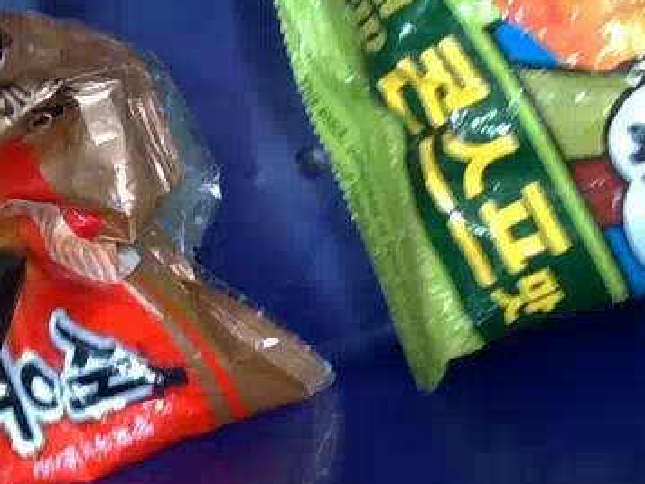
Could you tell me how far apart the point at (28, 215) and the point at (557, 201) really are? Roughly is fine. approx. 12 centimetres
Could you tell me how far apart the point at (64, 9) and the point at (398, 100) really are? Roughly is fine. approx. 11 centimetres
Could you tell me how far apart the point at (517, 35) and the point at (407, 190) really are? Roughly is fine. approx. 4 centimetres
camera to the point at (28, 215) distance pls
Roughly is fine. approx. 16 centimetres
Depth to the point at (261, 369), please. Roughly is fine. approx. 19 centimetres
Is the point at (557, 201) more in the foreground than the point at (64, 9)? True or false? true
